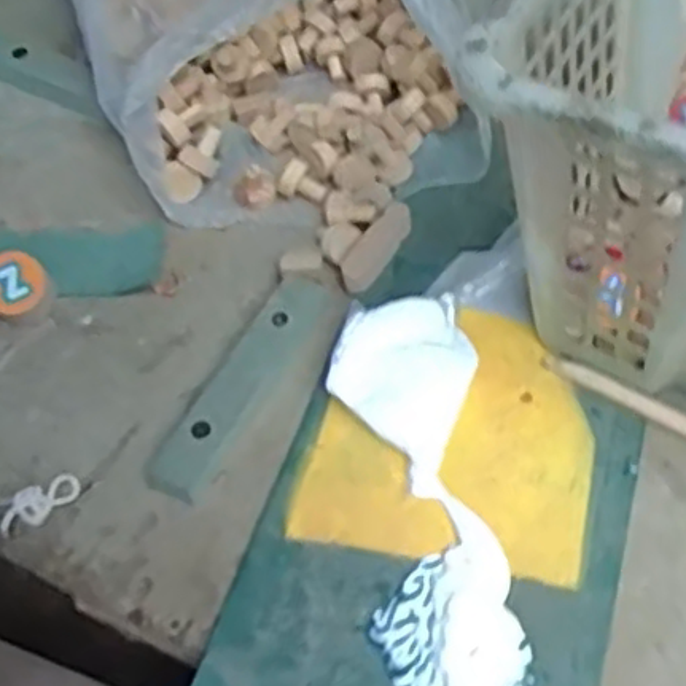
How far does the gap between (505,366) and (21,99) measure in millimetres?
314

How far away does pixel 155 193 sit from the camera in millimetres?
461

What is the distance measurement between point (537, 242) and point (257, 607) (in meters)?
0.177

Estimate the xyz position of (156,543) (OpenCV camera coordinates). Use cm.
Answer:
(-7.3, 8.0, 38.5)

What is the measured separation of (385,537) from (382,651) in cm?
4.5

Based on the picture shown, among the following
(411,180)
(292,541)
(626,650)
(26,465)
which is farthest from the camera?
(411,180)

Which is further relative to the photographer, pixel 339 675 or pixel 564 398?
pixel 564 398

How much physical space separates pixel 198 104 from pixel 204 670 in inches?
10.67

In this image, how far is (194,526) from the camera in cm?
38.6

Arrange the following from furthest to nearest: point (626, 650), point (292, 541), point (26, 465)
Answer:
1. point (26, 465)
2. point (292, 541)
3. point (626, 650)

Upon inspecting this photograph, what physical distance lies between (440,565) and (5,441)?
0.642 feet

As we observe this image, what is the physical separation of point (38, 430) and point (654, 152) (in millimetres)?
294

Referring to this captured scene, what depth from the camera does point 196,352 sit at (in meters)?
0.428

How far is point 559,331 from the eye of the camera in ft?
1.263

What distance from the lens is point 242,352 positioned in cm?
41.1

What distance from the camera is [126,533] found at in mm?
391

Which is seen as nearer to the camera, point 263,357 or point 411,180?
point 263,357

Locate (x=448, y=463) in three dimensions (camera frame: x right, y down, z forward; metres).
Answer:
(0.045, 0.051, 0.383)

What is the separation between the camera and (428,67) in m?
0.468

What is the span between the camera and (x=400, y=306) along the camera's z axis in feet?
1.311

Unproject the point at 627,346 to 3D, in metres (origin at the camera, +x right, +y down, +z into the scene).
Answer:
(0.118, 0.002, 0.362)

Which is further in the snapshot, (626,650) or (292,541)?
(292,541)

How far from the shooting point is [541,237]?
33.4 centimetres
